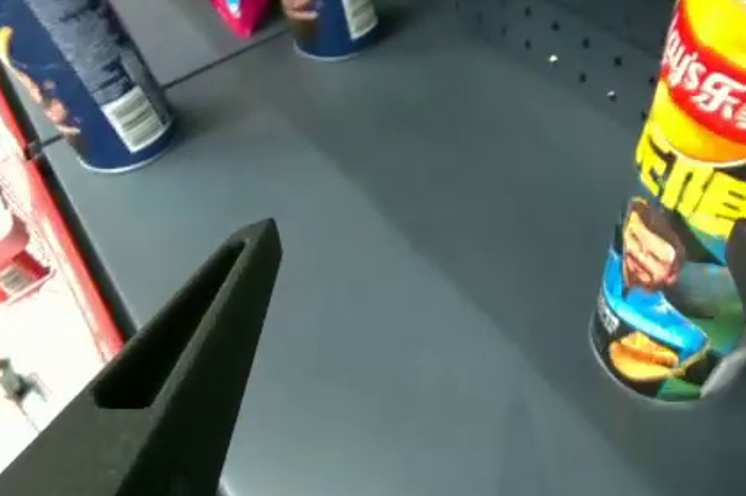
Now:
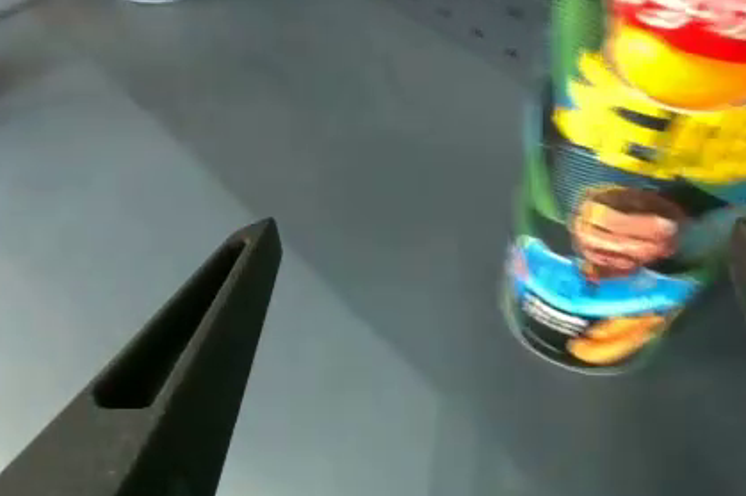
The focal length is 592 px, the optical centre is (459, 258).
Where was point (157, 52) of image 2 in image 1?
[330, 102]
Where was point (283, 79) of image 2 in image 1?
[435, 129]
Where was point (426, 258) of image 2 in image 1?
[559, 294]
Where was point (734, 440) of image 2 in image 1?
out of view
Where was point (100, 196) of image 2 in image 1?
[285, 220]
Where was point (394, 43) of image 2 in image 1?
[531, 102]
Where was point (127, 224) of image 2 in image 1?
[306, 245]
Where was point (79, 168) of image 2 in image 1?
[268, 196]
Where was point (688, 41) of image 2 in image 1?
moved
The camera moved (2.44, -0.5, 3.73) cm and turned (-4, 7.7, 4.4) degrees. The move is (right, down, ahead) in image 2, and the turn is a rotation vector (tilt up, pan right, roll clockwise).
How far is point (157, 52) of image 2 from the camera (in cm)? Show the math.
Same point in image 1: (330, 102)
Lens distortion: small
With the camera's turn undone = (330, 102) rotated by (4, -7.7, -4.4) degrees = (226, 64)
Parallax in x = 226 - 157 = 69 px
Pixels from centre = 226 - 459 = -233 px
Depth = (focal length * move right - pixels from centre * move ahead) / parallax = (592 * 2.44 - (-233) * 3.73) / 69 = (1444.48 - (-869.09)) / 69 = 2313.57 / 69 = 33.5 cm
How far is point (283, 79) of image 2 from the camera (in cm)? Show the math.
Same point in image 1: (435, 129)
Lens distortion: small
With the camera's turn undone = (435, 129) rotated by (4, -7.7, -4.4) degrees = (341, 88)
Parallax in x = 341 - 283 = 58 px
Pixels from centre = 341 - 459 = -118 px
Depth = (focal length * move right - pixels from centre * move ahead) / parallax = (592 * 2.44 - (-118) * 3.73) / 58 = (1444.48 - (-440.14)) / 58 = 1884.62 / 58 = 32.5 cm
